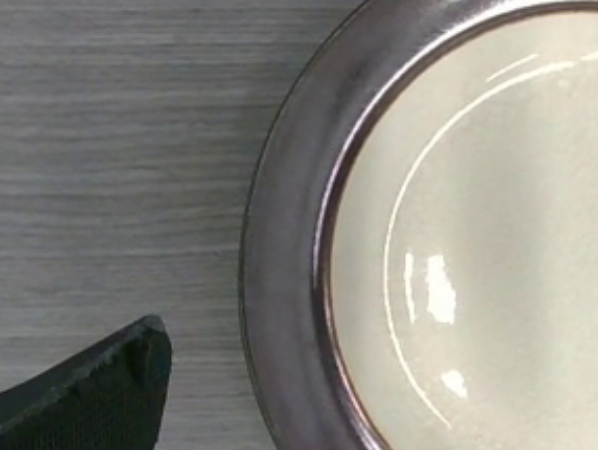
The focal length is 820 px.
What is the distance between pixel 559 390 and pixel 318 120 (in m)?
0.116

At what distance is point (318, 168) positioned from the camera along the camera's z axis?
247mm

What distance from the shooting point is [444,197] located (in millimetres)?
259

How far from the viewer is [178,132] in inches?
10.93

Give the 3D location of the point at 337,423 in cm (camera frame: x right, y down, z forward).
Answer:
(1.2, 6.0, 24.8)

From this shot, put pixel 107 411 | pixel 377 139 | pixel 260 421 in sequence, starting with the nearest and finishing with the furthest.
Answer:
pixel 107 411, pixel 377 139, pixel 260 421

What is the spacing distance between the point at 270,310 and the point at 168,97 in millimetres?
81

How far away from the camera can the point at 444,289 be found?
26.0 centimetres

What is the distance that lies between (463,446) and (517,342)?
0.038 metres

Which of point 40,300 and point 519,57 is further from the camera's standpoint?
point 40,300

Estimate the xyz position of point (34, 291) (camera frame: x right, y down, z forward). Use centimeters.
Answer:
(-8.3, 2.2, 27.9)

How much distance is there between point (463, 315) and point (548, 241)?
0.037 m

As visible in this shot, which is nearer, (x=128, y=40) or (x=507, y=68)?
(x=507, y=68)

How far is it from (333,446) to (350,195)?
0.248 feet

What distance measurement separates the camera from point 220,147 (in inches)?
10.89

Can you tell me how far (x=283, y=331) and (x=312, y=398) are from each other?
0.072ft

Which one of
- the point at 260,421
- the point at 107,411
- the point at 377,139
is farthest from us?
the point at 260,421

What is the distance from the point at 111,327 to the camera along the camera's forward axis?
0.911 ft

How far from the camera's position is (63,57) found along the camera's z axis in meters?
0.280

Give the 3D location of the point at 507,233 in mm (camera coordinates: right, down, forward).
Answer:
(67, 3, 259)

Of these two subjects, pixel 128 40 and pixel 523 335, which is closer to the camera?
pixel 523 335

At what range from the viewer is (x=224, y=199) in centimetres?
27.7

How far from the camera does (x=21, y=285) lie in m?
0.279
